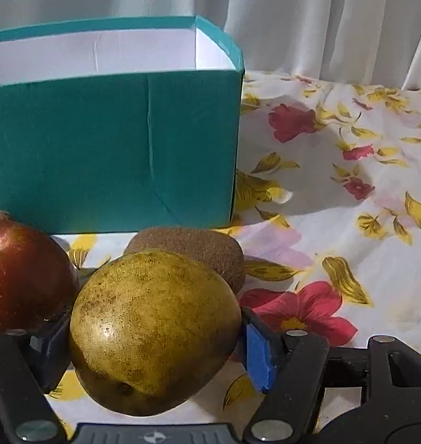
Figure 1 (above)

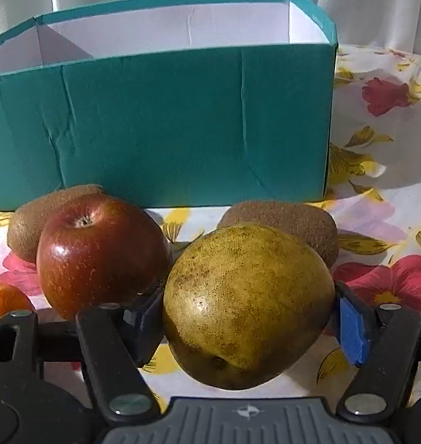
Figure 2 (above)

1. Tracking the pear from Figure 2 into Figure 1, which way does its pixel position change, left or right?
left
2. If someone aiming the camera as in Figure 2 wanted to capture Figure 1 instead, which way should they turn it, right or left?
right
